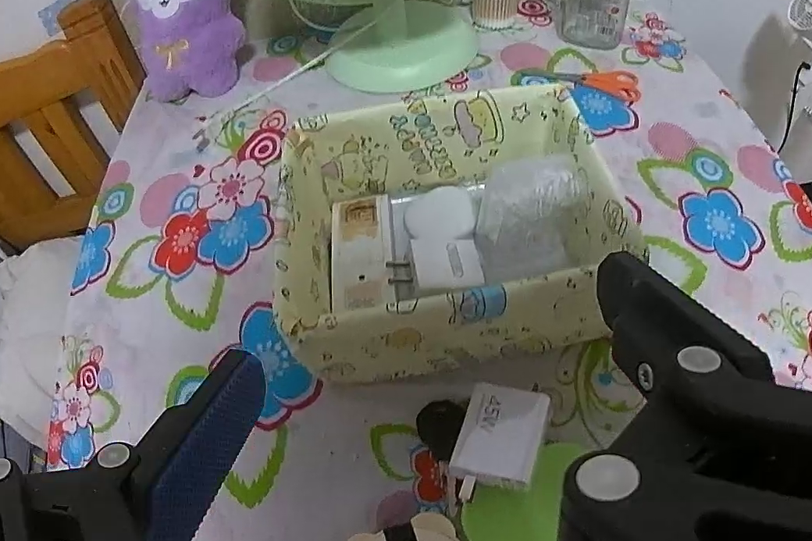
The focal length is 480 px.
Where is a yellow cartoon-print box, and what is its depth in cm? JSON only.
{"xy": [413, 145], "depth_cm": 33.4}
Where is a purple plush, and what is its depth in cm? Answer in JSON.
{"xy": [191, 32], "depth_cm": 43.2}
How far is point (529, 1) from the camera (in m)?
0.591
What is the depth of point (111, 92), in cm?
50.8
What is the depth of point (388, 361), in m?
0.261
